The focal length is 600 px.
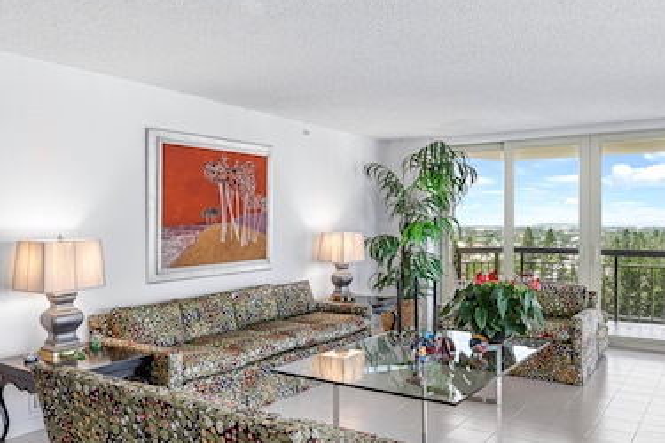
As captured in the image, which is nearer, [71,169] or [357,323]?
[71,169]

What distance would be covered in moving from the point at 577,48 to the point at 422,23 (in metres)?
1.07

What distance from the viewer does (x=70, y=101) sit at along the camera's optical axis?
160 inches

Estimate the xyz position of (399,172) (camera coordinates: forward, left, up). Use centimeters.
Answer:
(753, -85, 61)

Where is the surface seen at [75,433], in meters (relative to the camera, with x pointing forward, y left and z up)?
(2.38, 1.02, -0.84)

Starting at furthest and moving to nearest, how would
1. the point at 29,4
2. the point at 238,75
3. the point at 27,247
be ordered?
the point at 238,75 > the point at 27,247 > the point at 29,4

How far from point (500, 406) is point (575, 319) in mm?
1149

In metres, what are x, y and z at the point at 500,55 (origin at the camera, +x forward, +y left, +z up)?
(3.74, -1.05, 1.03)

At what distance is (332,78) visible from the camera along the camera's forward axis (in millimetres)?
4342

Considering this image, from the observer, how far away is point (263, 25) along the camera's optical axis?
125 inches

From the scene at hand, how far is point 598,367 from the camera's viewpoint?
541 cm

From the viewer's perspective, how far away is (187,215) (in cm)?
488

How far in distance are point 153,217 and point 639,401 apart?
3889mm

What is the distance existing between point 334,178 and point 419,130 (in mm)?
1108

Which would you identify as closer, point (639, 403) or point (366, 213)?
point (639, 403)

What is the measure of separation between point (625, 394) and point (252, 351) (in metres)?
2.87

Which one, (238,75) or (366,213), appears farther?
(366,213)

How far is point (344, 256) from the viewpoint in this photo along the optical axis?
618 cm

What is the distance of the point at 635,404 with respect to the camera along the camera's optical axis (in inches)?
170

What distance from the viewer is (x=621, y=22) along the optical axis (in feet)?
10.1

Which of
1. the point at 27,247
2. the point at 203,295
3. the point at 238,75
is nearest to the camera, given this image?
the point at 27,247

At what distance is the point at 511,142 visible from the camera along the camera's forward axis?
686cm

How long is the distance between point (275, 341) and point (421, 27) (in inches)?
98.1
